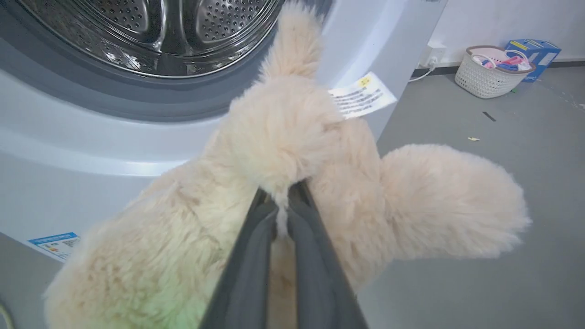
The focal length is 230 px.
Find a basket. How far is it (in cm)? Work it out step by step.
Pixel: (488, 82)
Opposite edges: (463, 59), (519, 83)
Size in the image = √((519 − 463)² + (83 − 59)²) = 61 px
Physical size ≈ 27.9 cm
Depth = focal length × physical size / size in the image = 230 × 27.9 / 61 = 105.2 cm
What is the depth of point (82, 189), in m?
0.295
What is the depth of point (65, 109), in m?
0.232
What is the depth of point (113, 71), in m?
0.275
